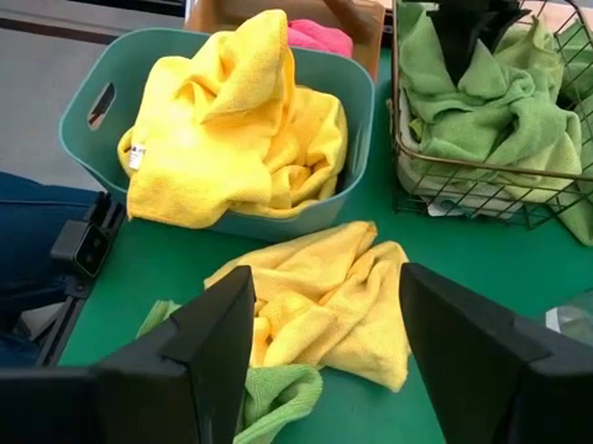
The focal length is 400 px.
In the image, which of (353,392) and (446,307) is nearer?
(446,307)

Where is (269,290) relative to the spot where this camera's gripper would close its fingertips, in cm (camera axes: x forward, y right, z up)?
(24.3, -3.1, -4.2)

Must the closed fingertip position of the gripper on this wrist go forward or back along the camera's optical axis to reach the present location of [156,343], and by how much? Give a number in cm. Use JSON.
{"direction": "back", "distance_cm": 4.5}

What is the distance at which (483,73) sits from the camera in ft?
1.21

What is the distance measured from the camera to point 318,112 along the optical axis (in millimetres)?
404

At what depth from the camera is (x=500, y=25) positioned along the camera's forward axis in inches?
14.56

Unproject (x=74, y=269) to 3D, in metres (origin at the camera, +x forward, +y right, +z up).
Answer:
(0.369, -0.208, -0.044)

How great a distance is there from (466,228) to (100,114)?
1.355 feet

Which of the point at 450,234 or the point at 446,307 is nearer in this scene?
the point at 446,307

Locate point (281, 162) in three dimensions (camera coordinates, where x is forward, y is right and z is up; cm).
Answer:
(37.3, -1.5, 5.6)

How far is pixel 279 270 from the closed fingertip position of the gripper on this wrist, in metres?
0.25

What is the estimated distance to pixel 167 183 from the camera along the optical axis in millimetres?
320

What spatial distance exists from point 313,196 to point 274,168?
0.151 feet

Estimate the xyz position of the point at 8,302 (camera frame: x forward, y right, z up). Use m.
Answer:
(0.576, -0.425, -0.119)

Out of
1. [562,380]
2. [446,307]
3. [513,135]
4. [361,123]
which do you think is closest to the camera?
[562,380]

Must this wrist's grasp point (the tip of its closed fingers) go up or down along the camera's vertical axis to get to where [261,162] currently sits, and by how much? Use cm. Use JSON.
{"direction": "up", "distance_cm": 6.8}

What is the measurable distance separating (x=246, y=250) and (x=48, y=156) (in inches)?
55.73

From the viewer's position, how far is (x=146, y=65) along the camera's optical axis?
439mm

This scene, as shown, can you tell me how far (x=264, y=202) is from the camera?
0.33 meters

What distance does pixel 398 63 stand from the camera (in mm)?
413

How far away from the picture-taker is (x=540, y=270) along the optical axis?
44.0 cm

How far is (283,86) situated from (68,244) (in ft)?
0.79

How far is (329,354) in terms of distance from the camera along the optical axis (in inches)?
13.59

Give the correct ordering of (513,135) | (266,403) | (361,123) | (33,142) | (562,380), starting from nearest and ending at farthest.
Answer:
(562,380)
(266,403)
(513,135)
(361,123)
(33,142)

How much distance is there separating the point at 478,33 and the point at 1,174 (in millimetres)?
665

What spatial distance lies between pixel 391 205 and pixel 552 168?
6.45 inches
